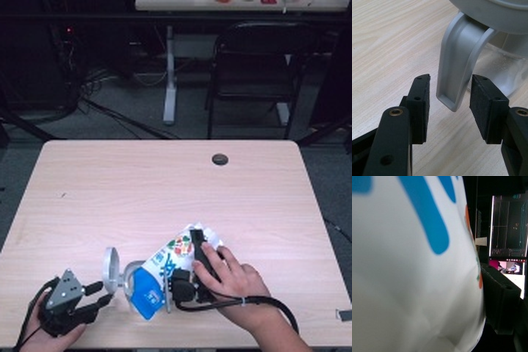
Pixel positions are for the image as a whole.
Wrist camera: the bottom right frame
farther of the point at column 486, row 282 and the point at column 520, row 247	the point at column 520, row 247
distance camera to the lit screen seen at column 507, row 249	6 feet
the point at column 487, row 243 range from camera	6 feet
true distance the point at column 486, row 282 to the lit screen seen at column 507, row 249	6 feet
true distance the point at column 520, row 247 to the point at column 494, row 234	1 foot
